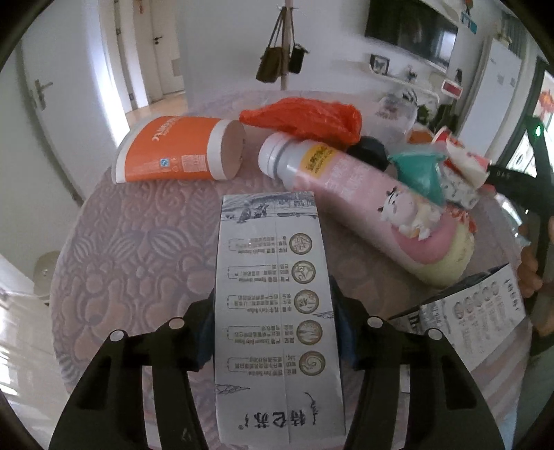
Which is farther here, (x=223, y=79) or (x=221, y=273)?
(x=223, y=79)

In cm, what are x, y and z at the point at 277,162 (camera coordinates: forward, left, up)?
(16.9, 0.0, 5.6)

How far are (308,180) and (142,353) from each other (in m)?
0.148

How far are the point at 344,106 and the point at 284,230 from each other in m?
0.146

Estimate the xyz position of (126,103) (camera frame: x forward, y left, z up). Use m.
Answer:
(1.866, 1.938, 1.634)

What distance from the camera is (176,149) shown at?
0.522 ft

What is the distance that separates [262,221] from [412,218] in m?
0.094

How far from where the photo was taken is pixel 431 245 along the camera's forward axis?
0.370ft

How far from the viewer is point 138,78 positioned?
1.712 meters

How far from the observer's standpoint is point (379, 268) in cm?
15.0

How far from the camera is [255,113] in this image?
6.20 inches

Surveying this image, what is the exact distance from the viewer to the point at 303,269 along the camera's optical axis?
4.01 inches

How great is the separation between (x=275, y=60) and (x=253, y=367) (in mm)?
1331

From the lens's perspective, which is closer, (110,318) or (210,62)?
(110,318)

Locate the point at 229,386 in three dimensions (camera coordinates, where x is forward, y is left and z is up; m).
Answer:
(0.071, 0.020, -0.066)

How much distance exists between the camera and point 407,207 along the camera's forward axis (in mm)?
118

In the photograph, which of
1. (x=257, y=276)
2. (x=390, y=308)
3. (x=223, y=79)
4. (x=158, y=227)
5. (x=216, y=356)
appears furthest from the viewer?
(x=223, y=79)

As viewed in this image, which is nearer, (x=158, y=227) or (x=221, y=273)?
(x=221, y=273)

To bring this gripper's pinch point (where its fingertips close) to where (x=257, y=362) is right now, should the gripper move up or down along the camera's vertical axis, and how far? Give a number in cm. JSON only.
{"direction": "down", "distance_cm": 2.2}

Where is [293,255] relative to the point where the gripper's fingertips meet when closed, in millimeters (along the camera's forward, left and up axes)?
(-25, -8, 22)

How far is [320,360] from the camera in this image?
7.8 centimetres

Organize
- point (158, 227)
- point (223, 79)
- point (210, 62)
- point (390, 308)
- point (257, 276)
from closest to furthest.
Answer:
1. point (257, 276)
2. point (390, 308)
3. point (158, 227)
4. point (210, 62)
5. point (223, 79)

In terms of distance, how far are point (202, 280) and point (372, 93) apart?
195.6 centimetres

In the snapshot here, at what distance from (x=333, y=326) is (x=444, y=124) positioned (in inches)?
104.23

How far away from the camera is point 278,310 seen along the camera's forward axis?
0.299 feet

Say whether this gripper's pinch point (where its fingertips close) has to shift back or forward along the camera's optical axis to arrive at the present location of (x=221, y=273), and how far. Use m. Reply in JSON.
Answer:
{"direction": "back", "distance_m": 0.030}

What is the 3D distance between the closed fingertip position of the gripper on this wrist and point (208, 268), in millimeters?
49
